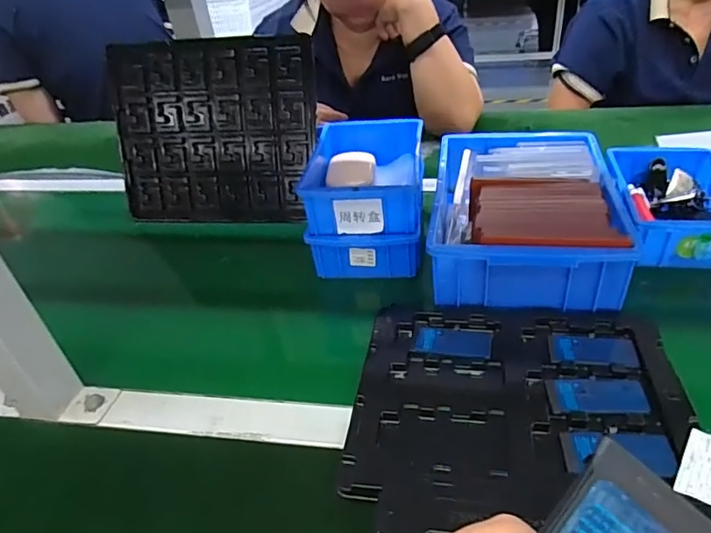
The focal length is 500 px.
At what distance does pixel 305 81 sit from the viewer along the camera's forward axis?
0.68 meters

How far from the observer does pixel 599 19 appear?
1.01 metres

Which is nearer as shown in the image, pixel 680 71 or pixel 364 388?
pixel 364 388

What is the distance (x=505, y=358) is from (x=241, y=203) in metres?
0.45

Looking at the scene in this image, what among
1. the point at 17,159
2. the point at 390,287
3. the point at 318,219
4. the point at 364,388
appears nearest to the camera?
the point at 364,388

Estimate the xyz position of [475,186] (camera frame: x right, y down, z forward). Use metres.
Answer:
(0.147, -0.098, 0.607)

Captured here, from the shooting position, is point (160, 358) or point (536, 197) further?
point (160, 358)

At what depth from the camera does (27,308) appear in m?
0.44

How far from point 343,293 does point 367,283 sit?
0.114 ft

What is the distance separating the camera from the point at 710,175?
633 millimetres

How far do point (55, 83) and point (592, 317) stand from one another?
1340 millimetres

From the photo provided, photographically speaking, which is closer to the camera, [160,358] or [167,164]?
[160,358]

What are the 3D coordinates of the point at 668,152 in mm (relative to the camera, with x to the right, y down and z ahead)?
(420, -152, 655)

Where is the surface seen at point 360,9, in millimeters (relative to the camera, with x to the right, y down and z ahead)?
(10, -439, 860)

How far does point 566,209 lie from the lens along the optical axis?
54.7 centimetres

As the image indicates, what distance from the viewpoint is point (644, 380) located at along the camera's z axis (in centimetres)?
42.7

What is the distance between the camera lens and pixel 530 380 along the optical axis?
0.44 m

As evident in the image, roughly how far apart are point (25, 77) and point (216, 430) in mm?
1186

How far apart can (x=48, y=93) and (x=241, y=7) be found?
571 mm

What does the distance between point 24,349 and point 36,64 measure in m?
1.05

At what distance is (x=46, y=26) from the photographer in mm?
1209

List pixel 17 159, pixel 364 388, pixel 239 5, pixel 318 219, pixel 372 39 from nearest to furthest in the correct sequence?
pixel 364 388 < pixel 318 219 < pixel 372 39 < pixel 17 159 < pixel 239 5

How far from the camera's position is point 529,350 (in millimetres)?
473
